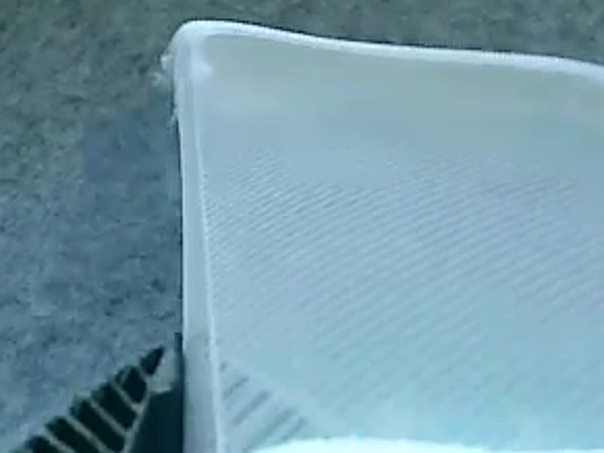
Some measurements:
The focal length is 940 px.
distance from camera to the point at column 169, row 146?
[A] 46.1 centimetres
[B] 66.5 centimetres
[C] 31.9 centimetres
[C] 31.9 centimetres
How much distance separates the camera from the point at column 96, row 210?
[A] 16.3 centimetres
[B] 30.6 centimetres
[B] 30.6 centimetres
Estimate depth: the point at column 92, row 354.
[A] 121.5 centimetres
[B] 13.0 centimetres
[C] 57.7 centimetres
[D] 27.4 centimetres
[D] 27.4 centimetres
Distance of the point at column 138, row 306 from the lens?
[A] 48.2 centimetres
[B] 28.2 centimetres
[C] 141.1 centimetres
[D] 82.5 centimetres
[B] 28.2 centimetres
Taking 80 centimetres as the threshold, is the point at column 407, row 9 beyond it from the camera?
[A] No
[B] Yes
[A] No
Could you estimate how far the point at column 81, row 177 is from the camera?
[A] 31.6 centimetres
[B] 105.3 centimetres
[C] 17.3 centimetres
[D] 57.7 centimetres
[A] 31.6 centimetres
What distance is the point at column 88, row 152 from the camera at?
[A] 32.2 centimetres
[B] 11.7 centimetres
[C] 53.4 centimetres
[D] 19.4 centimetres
[A] 32.2 centimetres
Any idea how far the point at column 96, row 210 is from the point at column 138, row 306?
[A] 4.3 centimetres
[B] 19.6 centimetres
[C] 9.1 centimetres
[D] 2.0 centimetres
[A] 4.3 centimetres
